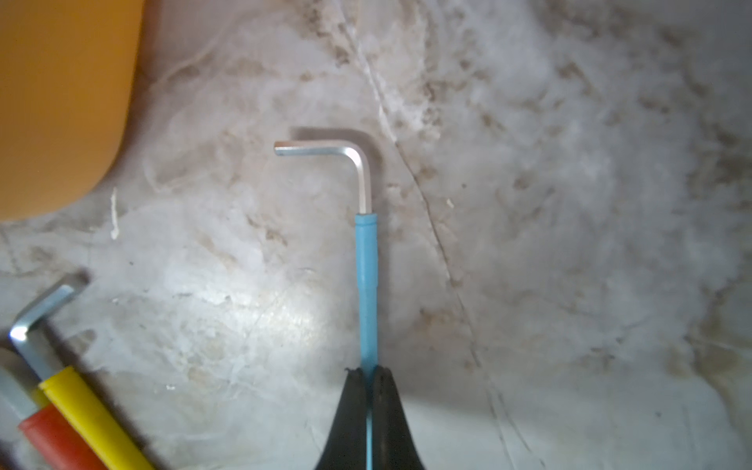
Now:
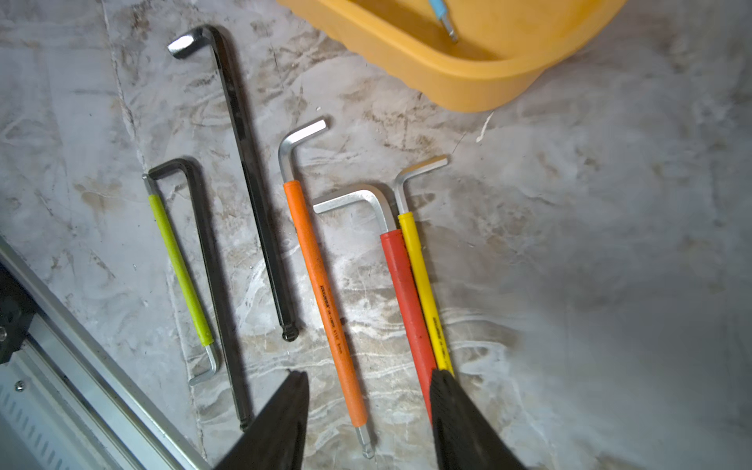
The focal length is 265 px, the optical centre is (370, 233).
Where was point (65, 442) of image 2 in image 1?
out of view
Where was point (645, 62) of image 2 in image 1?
[293, 56]
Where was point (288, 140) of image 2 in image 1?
out of view
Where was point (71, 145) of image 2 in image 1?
out of view
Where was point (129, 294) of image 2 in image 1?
out of view
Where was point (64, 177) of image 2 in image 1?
out of view
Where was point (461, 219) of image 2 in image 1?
[143, 356]
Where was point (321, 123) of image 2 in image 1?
out of view
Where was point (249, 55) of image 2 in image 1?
out of view
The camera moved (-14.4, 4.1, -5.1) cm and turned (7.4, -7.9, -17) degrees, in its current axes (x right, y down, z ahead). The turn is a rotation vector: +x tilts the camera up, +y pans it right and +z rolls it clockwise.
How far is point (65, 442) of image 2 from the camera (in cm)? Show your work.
In image 1: out of view, so can't triangulate
Depth by eye ≈ 24.4 cm
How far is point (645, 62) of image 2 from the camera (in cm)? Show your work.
In image 1: (293, 56)
Lens distortion: small, but non-square pixels can throw off triangulation
Depth by eye ≈ 14.0 cm
